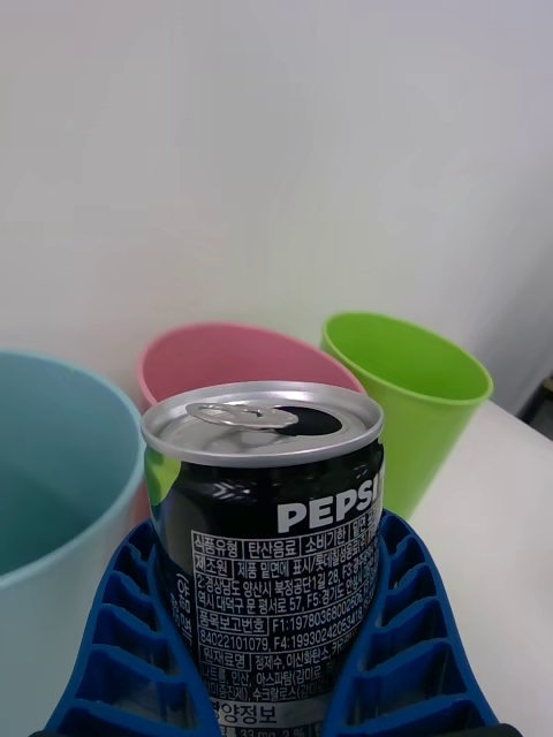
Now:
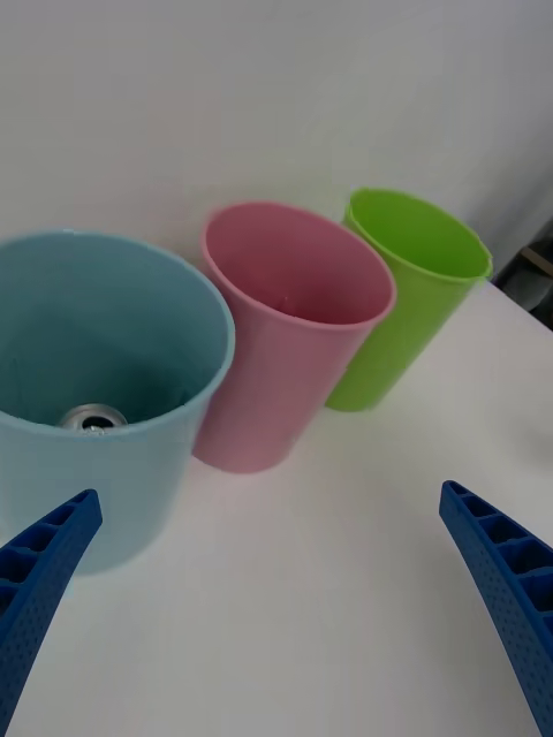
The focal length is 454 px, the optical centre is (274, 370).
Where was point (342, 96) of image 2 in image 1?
[318, 230]
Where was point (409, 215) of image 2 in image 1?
[399, 340]
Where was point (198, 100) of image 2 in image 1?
[163, 233]
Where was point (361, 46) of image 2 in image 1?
[331, 186]
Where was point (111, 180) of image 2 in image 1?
[68, 309]
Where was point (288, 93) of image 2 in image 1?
[259, 228]
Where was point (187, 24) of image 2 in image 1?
[148, 167]
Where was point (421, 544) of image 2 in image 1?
out of view
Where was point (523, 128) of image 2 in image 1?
[516, 262]
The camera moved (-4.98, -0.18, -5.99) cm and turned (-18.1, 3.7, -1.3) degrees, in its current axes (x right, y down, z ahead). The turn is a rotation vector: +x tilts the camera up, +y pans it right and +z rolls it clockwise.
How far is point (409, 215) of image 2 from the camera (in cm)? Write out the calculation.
In image 1: (399, 340)
Lens distortion: small
With the camera's turn undone = (399, 340) rotated by (18.1, -3.7, 1.3) degrees = (378, 192)
Disparity in x = 378 − 409 = -31 px
Pixels from centre = 378 − 274 = 104 px
Depth = (focal length × move right − pixels from centre × move ahead) / disparity = (454 × (-4.98) − 104 × (-5.99)) / (-31) = (-2260.92 − (-622.96)) / (-31) = -1637.96 / (-31) = 52.8 cm
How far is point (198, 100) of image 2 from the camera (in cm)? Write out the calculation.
In image 1: (163, 233)
Lens distortion: small
With the camera's turn undone = (163, 233) rotated by (18.1, -3.7, 1.3) degrees = (115, 45)
Disparity in x = 115 − 198 = -83 px
Pixels from centre = 115 − 274 = -159 px
Depth = (focal length × move right − pixels from centre × move ahead) / disparity = (454 × (-4.98) − (-159) × (-5.99)) / (-83) = (-2260.92 − 952.41) / (-83) = -3213.33 / (-83) = 38.7 cm
